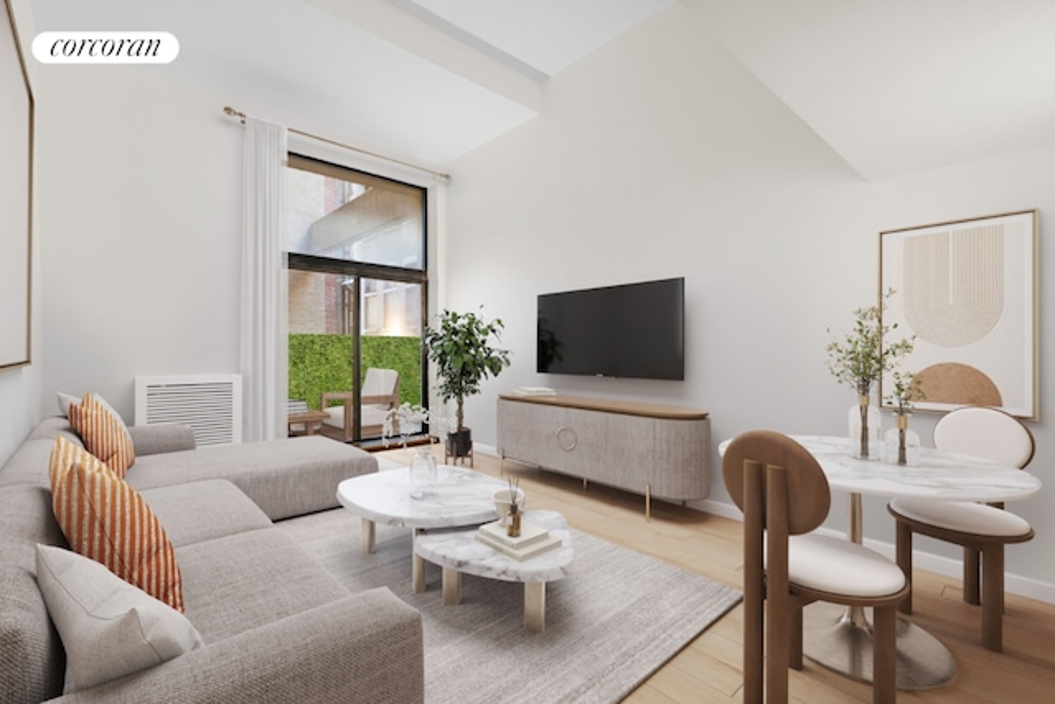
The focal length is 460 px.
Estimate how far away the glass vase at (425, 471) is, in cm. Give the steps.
Opposite edges: (423, 448), (423, 499)
Actual size ≈ 25.0 cm
Size in pixels = 499 − 448 = 51 px
Distance from the camera = focal length × actual size / size in pixels = 460 × 25.0 / 51 = 225.5 cm
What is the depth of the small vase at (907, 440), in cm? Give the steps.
Opposite edges: (904, 413), (904, 465)
Actual size ≈ 18.7 cm
Size in pixels = 465 − 413 = 52 px
Distance from the camera = focal length × actual size / size in pixels = 460 × 18.7 / 52 = 165.4 cm
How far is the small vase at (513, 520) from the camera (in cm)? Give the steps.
Opposite edges: (514, 503), (513, 537)
Actual size ≈ 13.6 cm
Size in pixels = √((514 − 513)² + (537 − 503)²) = 34 px
Distance from the camera = focal length × actual size / size in pixels = 460 × 13.6 / 34 = 184.0 cm
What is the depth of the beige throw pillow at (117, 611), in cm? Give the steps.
Opposite edges: (39, 543), (75, 692)
Actual size ≈ 25.2 cm
Size in pixels = √((75 − 39)² + (692 − 543)²) = 153 px
Distance from the camera = focal length × actual size / size in pixels = 460 × 25.2 / 153 = 75.8 cm
